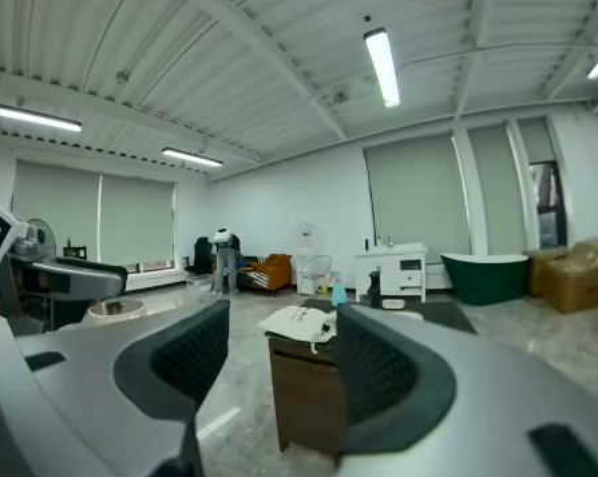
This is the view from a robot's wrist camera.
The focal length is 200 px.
how far away is the bag near <301, 325> from the camera in this shot
No need to be exact. Spell it out. Answer: seventy-seven centimetres
how far away is point <344, 120> from the camera in this shot
No need to be exact. Spell it out. Answer: two hundred eighty-six centimetres
how far away is point <252, 380> from the camera in this shot
No need to be exact. Spell it out. Answer: one hundred forty-three centimetres
how far away is point <257, 203> from the camera in this shot
No need to be exact. Spell it out. Answer: four hundred thirty-five centimetres
